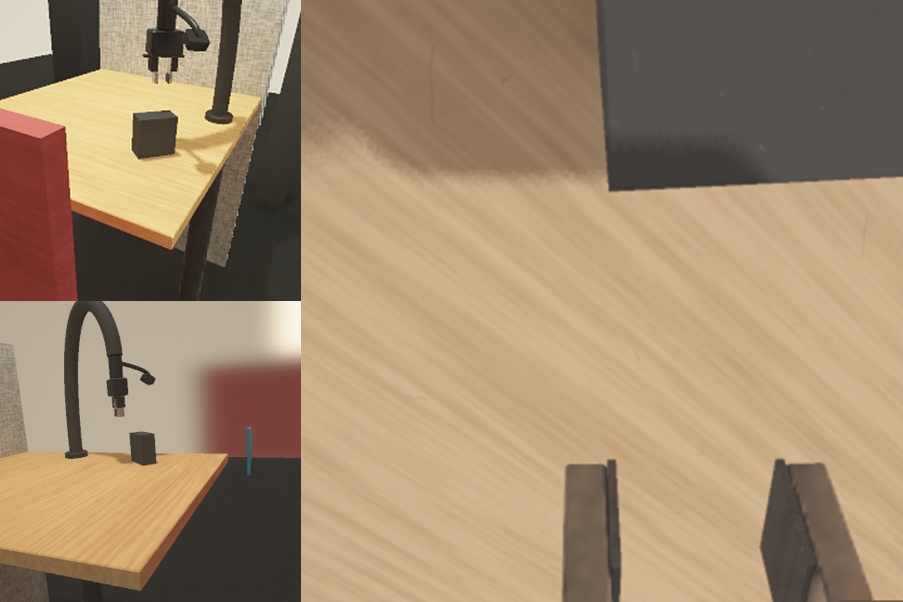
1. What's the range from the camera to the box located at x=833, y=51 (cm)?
It's roughly 16 centimetres from the lens.
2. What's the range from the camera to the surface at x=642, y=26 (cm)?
About 16 centimetres.
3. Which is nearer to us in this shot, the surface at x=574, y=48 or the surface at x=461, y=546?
The surface at x=574, y=48 is nearer the lens.
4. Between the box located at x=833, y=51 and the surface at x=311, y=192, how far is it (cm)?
Approximately 19 centimetres.
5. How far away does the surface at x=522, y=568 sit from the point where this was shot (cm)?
Roughly 39 centimetres.
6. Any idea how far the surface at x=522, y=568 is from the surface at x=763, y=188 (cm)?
Looks like 22 centimetres.
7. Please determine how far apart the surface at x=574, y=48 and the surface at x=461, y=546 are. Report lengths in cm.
Around 24 centimetres.
